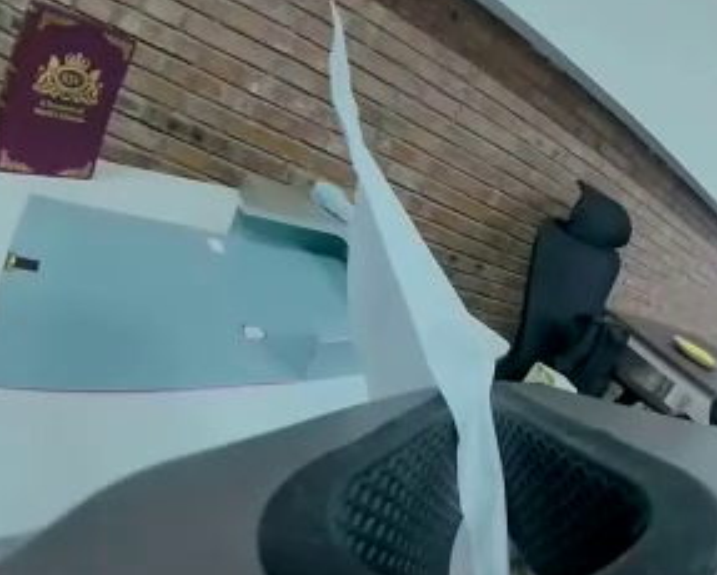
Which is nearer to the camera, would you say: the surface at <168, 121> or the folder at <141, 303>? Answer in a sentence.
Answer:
Between the surface at <168, 121> and the folder at <141, 303>, the one that comes first in depth is the folder at <141, 303>.
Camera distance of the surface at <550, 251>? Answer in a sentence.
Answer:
The camera sees the surface at <550, 251> at a depth of 95.7 cm.
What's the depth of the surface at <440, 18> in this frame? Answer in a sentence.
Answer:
The surface at <440, 18> is at a depth of 80.5 cm.
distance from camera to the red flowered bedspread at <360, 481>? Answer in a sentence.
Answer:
No red flowered bedspread in view, so I can't say.
